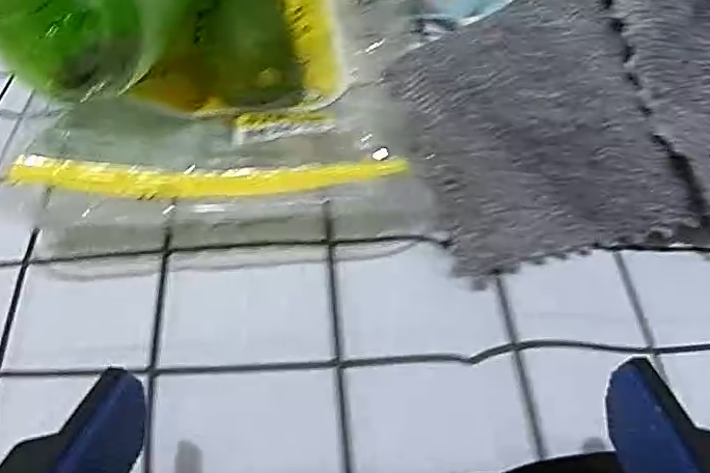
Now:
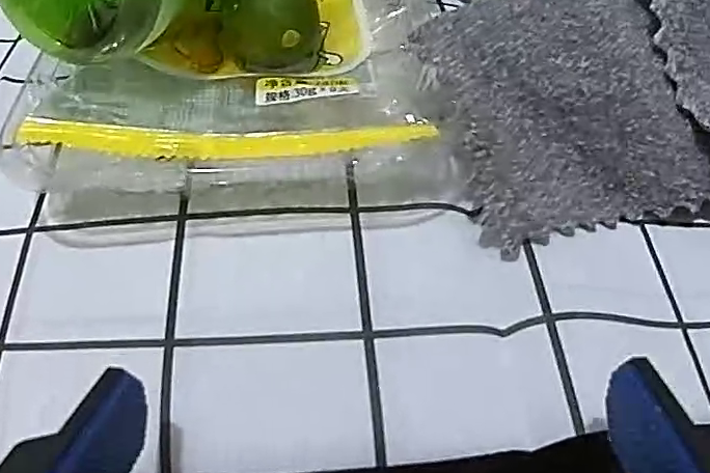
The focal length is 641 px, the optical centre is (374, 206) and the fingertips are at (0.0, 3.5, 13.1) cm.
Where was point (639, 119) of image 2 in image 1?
[611, 148]
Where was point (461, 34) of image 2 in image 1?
[433, 69]
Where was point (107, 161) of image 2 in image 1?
[93, 199]
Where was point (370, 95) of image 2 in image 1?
[344, 131]
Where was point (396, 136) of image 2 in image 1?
[366, 172]
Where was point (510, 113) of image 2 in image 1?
[481, 145]
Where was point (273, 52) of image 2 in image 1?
[253, 89]
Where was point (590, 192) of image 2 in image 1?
[561, 220]
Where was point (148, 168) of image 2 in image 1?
[132, 206]
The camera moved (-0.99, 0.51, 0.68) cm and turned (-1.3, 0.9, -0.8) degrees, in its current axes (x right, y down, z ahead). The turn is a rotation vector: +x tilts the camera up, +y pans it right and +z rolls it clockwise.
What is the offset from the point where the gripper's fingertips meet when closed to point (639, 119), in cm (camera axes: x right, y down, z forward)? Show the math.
Match in image 1: (611, 148)
Lens distortion: too large to triangulate
Estimated depth ~ 18.4 cm
Right of the camera ~ 8.1 cm
Down from the camera ~ -2.7 cm
From the fingertips = (right, down, depth) - fingertips = (8.1, -2.7, 18.4) - (0.0, 3.5, 13.1) = (8.1, -6.2, 5.3) cm
Is that point where the fingertips would close? no
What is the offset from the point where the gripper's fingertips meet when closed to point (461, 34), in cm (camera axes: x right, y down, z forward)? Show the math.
Match in image 1: (433, 69)
Lens distortion: small
Without the rotation = (433, 69) rotated by (1.3, -0.9, 0.8) degrees = (425, 55)
Disparity in x = 425 - 461 = -36 px
Pixels from centre = 425 - 374 = 51 px
Depth = (focal length * move right - pixels from centre * move ahead) / disparity = (641 * (-0.99) - 51 * 0.68) / (-36) = (-634.59 - 34.68) / (-36) = -669.27 / (-36) = 18.6 cm
Right of the camera ~ 2.6 cm
Down from the camera ~ -5.2 cm
From the fingertips = (right, down, depth) - fingertips = (2.6, -5.2, 18.6) - (0.0, 3.5, 13.1) = (2.6, -8.7, 5.5) cm
Is that point where the fingertips would close? no
